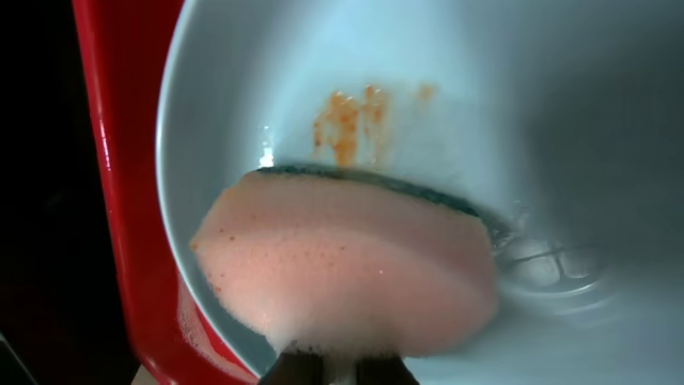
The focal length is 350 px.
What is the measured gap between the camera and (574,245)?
84 millimetres

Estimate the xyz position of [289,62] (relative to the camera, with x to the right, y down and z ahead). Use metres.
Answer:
(-0.012, -0.028, 0.075)

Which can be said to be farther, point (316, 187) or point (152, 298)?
point (152, 298)

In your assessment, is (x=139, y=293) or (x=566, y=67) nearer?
(x=566, y=67)

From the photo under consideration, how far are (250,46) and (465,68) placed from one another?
44 mm

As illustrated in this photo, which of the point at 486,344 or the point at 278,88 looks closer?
the point at 278,88

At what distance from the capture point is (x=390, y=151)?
0.082 m

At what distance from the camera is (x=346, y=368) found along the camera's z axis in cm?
7.4

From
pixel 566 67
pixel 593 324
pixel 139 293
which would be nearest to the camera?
pixel 566 67

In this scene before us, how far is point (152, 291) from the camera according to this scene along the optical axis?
0.394ft

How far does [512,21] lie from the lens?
0.064 meters

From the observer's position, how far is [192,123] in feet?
0.254

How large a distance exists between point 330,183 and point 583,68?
0.188 ft

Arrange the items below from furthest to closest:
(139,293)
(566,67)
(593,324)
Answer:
(139,293)
(593,324)
(566,67)

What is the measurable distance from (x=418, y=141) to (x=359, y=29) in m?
0.027

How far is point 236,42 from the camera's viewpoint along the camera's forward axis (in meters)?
0.070

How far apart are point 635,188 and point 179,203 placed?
10.4cm

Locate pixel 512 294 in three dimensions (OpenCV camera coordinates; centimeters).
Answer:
(4.6, 2.7, 9.3)

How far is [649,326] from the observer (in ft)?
0.284

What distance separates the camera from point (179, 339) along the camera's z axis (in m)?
0.147

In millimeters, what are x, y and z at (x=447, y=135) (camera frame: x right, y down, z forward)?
(24, -13, 78)

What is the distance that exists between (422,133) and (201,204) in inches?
2.24
